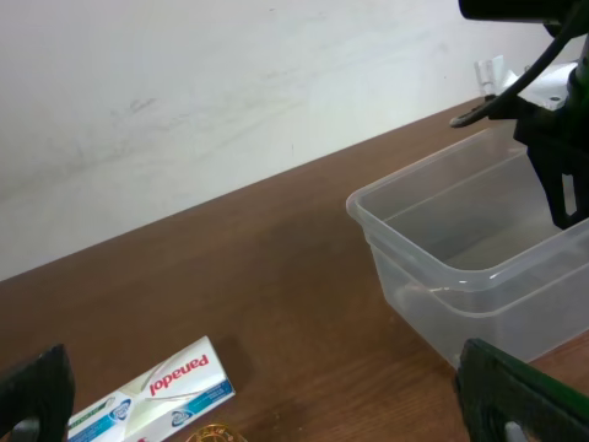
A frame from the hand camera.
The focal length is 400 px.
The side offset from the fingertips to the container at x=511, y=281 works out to 12.5 cm to the right.
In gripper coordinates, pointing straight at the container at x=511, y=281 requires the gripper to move down.
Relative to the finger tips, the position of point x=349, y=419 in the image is lower.
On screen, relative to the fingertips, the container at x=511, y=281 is higher.
